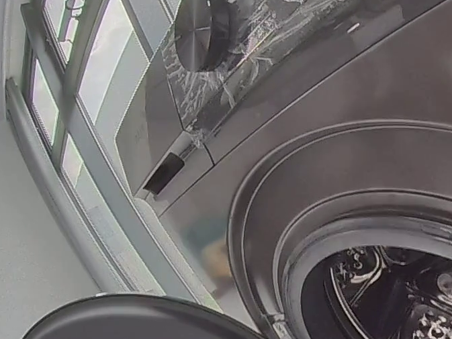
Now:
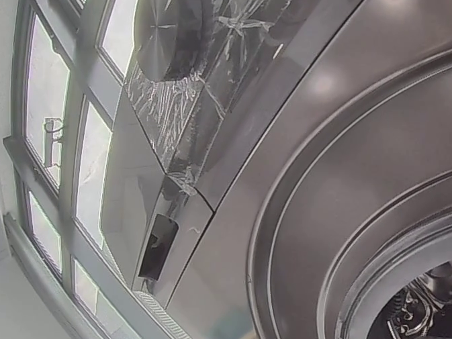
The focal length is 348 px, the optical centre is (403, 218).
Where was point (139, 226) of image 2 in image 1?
[152, 153]
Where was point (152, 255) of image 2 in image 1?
[158, 176]
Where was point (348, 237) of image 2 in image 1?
[307, 208]
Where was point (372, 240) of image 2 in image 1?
[323, 215]
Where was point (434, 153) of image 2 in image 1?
[371, 175]
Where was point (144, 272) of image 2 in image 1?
[149, 186]
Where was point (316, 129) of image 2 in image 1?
[297, 136]
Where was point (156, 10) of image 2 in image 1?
[194, 15]
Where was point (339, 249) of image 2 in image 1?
[300, 214]
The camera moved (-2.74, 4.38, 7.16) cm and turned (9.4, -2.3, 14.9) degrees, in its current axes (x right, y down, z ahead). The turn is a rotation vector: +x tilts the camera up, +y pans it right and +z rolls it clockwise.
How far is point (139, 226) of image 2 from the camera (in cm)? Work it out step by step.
Match in image 1: (152, 153)
Lens distortion: too large to triangulate
Estimated depth: about 24.3 cm
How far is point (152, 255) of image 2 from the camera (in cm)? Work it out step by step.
Match in image 1: (158, 176)
Lens distortion: too large to triangulate
Estimated depth: about 27.0 cm
